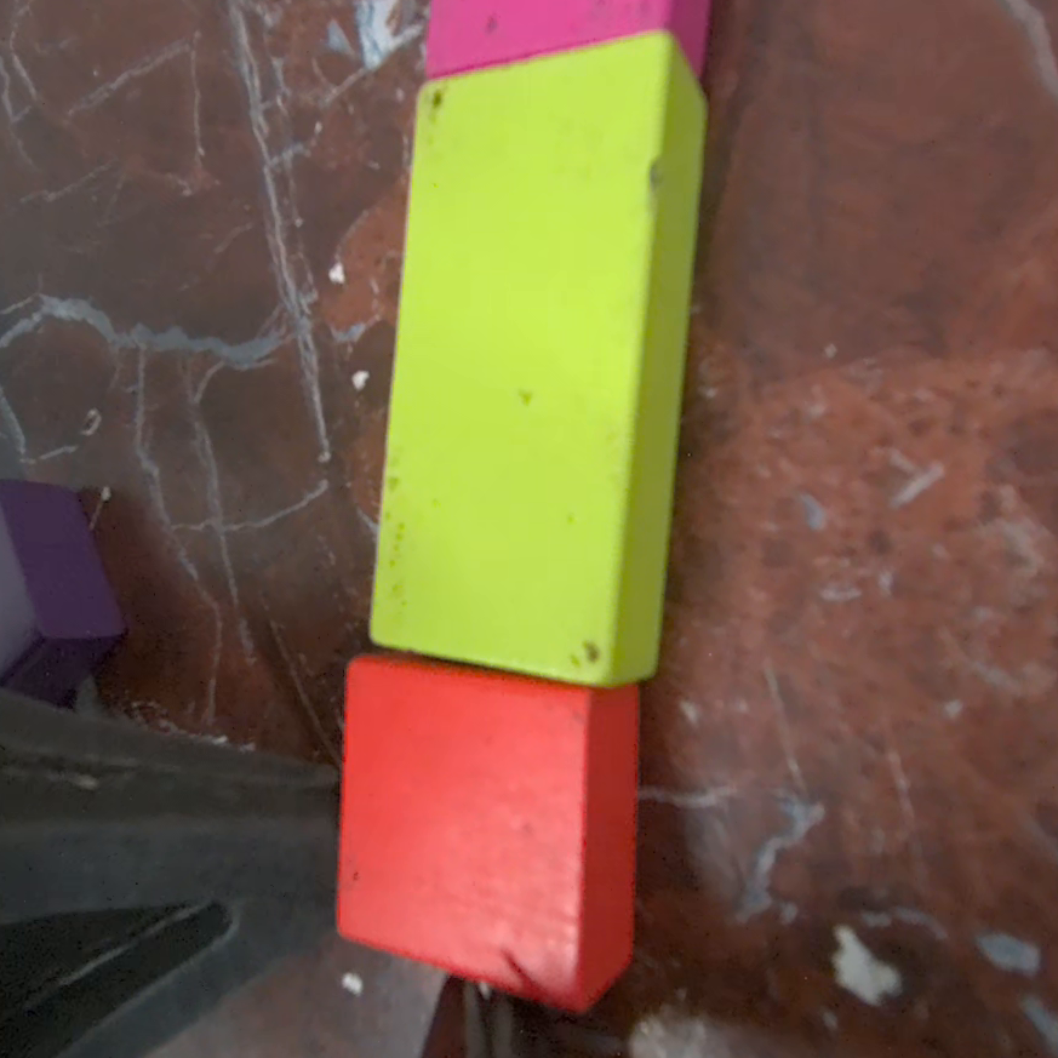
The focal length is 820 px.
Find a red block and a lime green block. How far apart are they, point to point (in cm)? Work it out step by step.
Red block: pixel (489, 787), depth ≈ 8.4 cm
Lime green block: pixel (553, 146), depth ≈ 8.3 cm
Difference in the image plane ≈ 6.1 cm
Depth difference = 8.4 − 8.3 = 0.1 cm
Straight-line distance = √(difference in the image plane² + depth difference²) = √(6.1² + 0.1²) = 6.1 cm
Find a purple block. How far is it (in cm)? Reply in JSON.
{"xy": [19, 615], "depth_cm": 12.7}
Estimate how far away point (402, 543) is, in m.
0.091
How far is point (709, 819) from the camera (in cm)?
8.7
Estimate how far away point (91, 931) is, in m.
0.102
